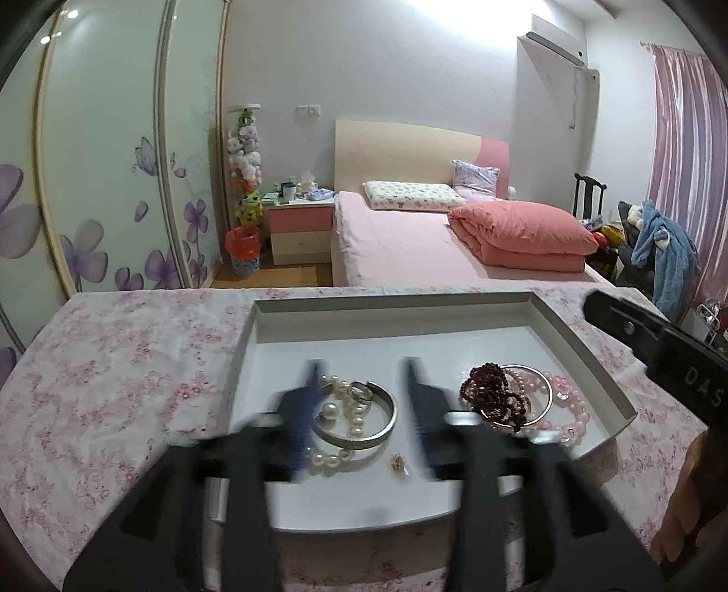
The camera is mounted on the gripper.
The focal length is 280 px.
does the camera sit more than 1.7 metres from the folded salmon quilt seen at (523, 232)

No

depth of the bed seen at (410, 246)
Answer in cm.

The bed seen at (410, 246) sits about 125.3 centimetres away.

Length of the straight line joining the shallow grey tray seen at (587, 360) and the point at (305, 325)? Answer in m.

Best guess: 0.291 metres.

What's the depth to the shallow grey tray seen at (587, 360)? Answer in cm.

The depth is 21.0 centimetres.

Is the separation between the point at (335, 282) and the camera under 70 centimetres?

No

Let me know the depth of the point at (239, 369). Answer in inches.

Around 7.9 inches.

